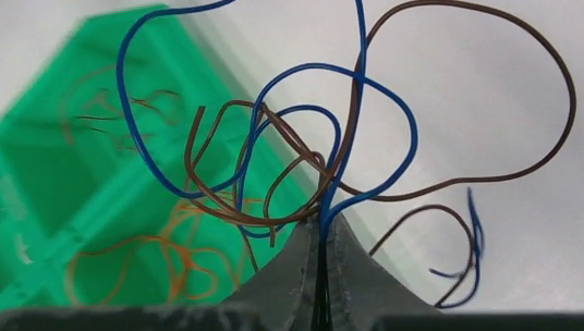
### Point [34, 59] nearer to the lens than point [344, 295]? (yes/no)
no

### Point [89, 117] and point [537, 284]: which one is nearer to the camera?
Point [537, 284] is nearer the lens.

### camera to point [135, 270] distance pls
Around 405 mm.

